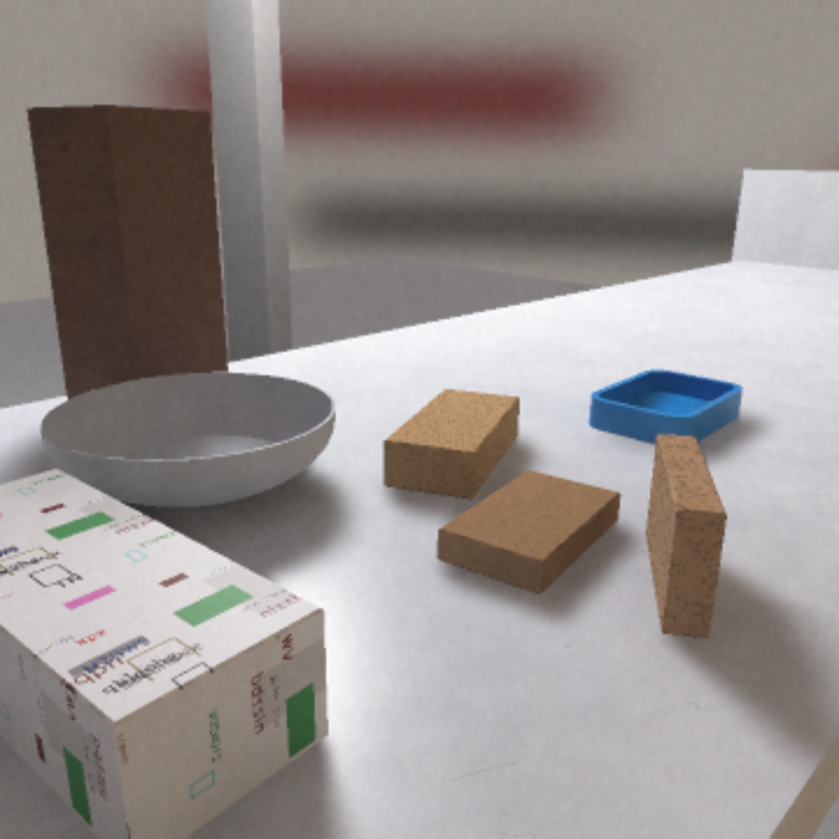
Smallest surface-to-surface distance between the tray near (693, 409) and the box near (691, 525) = 4.8 inches
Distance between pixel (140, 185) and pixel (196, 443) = 5.9 inches
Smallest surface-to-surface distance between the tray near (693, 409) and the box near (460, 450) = 2.1 inches
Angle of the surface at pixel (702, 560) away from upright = 0 degrees
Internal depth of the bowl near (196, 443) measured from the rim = 1.2 inches
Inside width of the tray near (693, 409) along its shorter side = 2.3 inches
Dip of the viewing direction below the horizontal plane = 19 degrees
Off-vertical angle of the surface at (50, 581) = 90 degrees
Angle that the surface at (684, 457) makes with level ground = 0 degrees
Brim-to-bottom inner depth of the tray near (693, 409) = 0.6 inches
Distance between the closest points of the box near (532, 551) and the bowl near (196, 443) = 3.1 inches
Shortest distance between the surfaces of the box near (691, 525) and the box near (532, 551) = 0.6 inches
